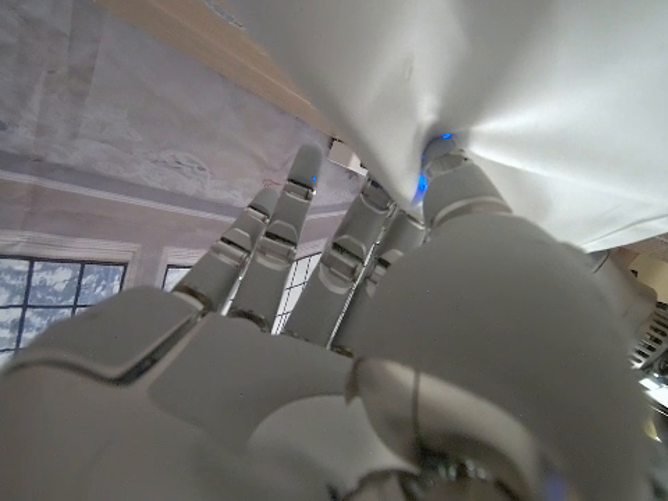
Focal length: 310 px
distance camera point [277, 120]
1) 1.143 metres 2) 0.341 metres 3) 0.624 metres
3) 0.624 metres

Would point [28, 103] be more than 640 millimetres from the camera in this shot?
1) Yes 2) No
2) No

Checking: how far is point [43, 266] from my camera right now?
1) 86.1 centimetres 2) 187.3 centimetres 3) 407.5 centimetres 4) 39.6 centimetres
4) 39.6 centimetres

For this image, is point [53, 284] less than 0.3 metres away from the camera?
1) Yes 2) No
2) No

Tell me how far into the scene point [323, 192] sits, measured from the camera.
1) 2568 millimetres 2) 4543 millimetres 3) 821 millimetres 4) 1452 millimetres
3) 821 millimetres

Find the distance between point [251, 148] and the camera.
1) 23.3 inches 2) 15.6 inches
1) 23.3 inches

